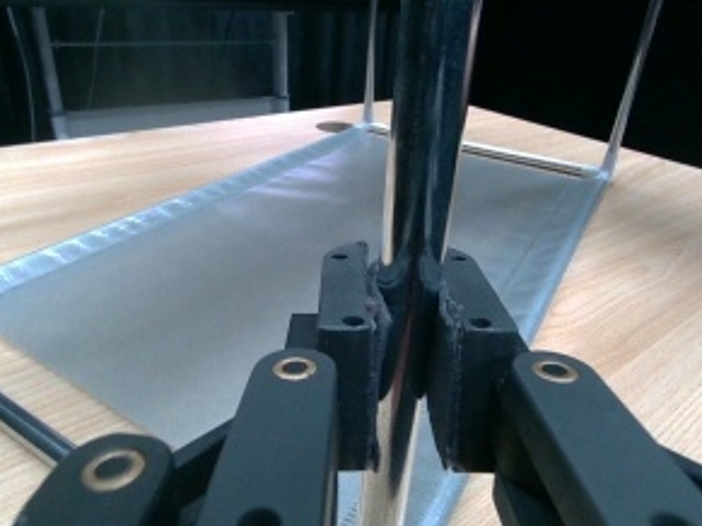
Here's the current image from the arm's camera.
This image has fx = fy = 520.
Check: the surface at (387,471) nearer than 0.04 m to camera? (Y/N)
N
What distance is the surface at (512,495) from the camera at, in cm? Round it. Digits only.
7
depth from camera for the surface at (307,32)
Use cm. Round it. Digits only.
215
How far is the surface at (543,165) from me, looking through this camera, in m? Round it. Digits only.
0.53
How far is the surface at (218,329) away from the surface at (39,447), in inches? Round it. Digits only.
4
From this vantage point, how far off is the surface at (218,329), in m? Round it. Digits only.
0.26
